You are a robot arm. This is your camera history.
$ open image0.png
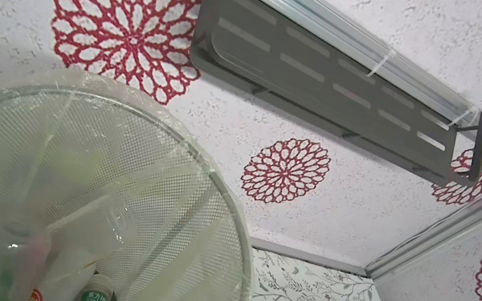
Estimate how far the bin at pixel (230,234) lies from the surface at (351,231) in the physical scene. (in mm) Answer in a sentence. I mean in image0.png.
I get 580 mm.

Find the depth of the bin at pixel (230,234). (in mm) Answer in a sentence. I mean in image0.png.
I'd say 327 mm.

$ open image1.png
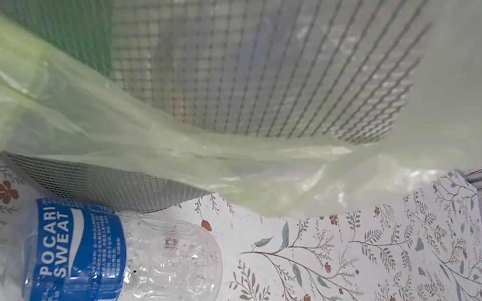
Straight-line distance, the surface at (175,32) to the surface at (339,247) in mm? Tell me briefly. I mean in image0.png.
Estimated: 639 mm.

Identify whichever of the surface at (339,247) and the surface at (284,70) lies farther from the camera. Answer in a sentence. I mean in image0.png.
The surface at (339,247) is further.

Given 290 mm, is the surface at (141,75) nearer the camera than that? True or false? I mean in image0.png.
false

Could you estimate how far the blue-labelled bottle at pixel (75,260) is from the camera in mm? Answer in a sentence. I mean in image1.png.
It's about 154 mm away.

